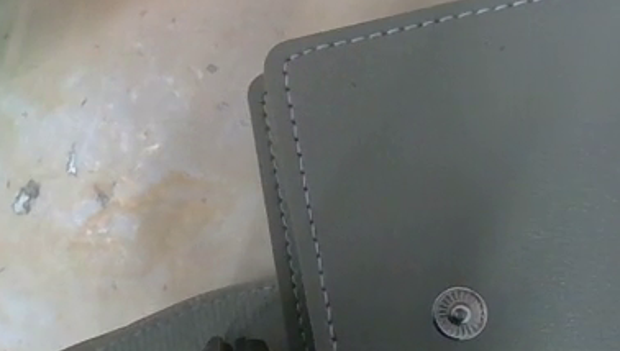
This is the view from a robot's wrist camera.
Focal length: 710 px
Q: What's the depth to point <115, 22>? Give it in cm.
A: 16.2 centimetres.
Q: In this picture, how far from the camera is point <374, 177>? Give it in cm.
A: 12.5 centimetres.
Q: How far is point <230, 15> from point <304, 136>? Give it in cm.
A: 4.3 centimetres.
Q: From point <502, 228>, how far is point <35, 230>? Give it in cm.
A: 10.7 centimetres.
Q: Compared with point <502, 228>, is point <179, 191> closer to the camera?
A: No.
